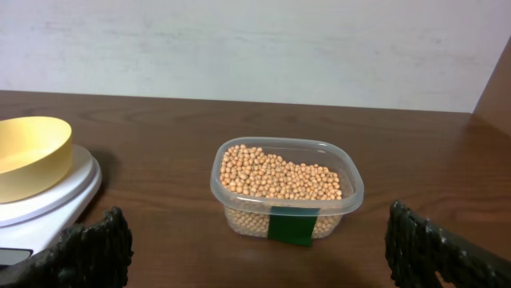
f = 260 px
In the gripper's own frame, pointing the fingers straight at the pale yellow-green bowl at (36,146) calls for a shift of 10.9 inches left and 2.7 inches down.
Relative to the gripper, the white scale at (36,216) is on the left.
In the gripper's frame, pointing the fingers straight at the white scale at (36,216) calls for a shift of 8.8 inches left and 4.2 inches down.
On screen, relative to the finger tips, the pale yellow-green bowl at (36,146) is higher.
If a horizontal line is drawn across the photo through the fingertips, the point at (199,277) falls below it.
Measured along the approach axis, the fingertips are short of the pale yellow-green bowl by 8.6 inches.
